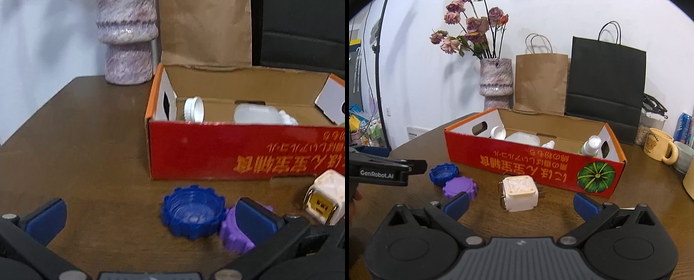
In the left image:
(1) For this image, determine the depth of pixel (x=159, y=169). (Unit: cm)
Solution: about 27 centimetres
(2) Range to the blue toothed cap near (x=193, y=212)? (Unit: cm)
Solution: about 22 centimetres
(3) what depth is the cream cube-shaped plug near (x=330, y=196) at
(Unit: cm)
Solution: about 21 centimetres
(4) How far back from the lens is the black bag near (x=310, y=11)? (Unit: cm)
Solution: about 47 centimetres
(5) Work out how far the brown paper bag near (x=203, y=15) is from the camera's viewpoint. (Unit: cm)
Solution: about 53 centimetres
